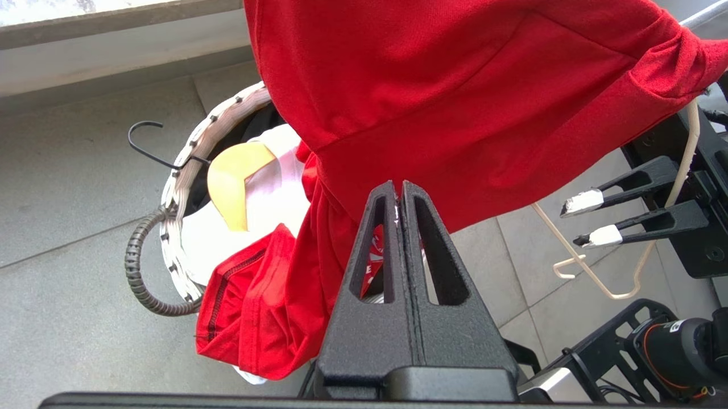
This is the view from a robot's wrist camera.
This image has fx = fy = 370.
What is the distance between the camera and the spot at pixel (526, 82)? 205 mm.
For this image, determine the depth of the spot at pixel (72, 179). 684 mm.
what depth is the spot at pixel (296, 58) at 238 mm.
Please give distance of the spot at pixel (72, 179) from the spot at pixel (218, 75). 346 mm.
How far off is the spot at pixel (100, 189) from whoever took this picture? 702 mm.
What's the camera's distance to the spot at pixel (527, 126)? 223 mm.
Could you check which is nearer to the camera, the spot at pixel (710, 163) or the spot at pixel (218, 75)? The spot at pixel (710, 163).
How long would a straight line from the spot at pixel (100, 189) to the spot at pixel (296, 58) be? 656 mm.
